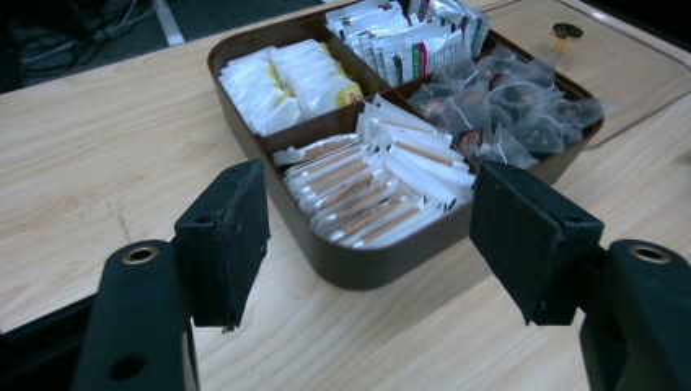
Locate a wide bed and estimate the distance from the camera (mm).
not in the image
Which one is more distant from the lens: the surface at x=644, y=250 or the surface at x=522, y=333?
surface at x=522, y=333
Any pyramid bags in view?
yes
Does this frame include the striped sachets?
yes
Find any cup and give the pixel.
not visible
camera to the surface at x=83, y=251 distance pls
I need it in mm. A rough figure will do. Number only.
263
